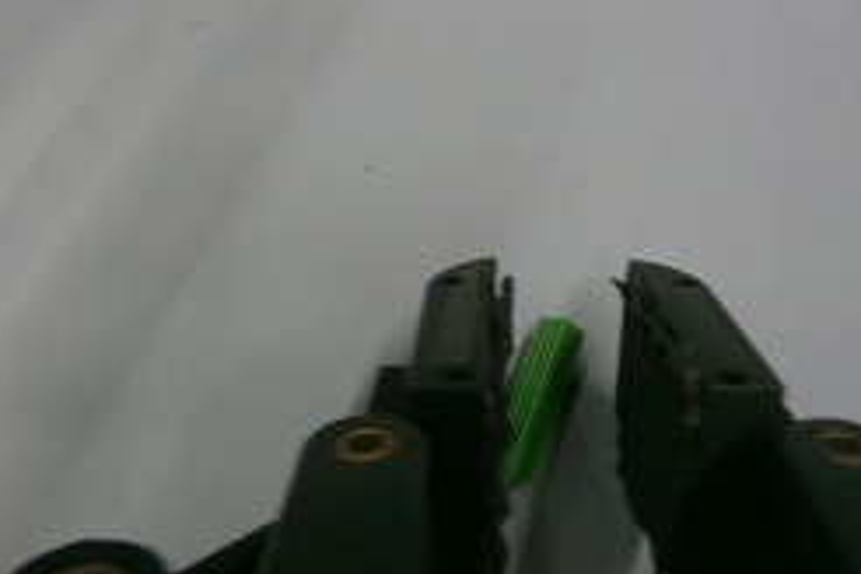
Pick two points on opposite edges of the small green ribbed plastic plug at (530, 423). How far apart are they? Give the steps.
True span: about 2.6 cm
Endpoints: (509, 488), (565, 318)
Span in pixels = sqrt((565 - 509)^2 + (488 - 318)^2) = 179 px
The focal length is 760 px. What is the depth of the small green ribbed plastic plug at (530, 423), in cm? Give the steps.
Depth = focal length * true span / span in pixels = 760 * 2.6 / 179 = 11.0 cm
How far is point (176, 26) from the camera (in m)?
0.140
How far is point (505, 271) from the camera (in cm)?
12.1
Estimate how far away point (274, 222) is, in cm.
12.2
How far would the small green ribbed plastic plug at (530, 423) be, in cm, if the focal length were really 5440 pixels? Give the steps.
Depth = focal length * true span / span in pixels = 5440 * 2.6 / 179 = 79.0 cm
